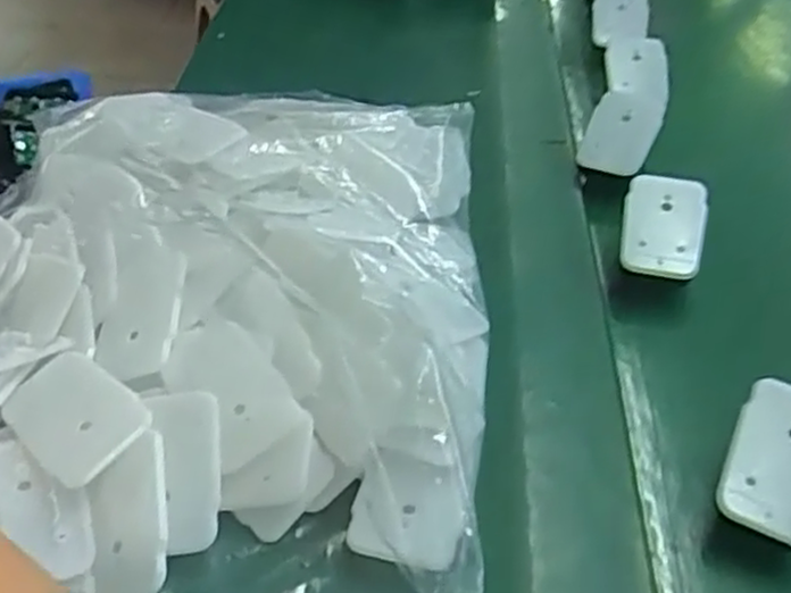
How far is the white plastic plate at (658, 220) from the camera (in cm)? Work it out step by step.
Endpoints: (664, 176), (664, 278)
True size ~ 5.7 cm
Size in pixels = 278 - 176 = 102 px
Focal length ~ 850 px
Distance from the camera = focal length * true size / size in pixels = 850 * 5.7 / 102 = 47.5 cm
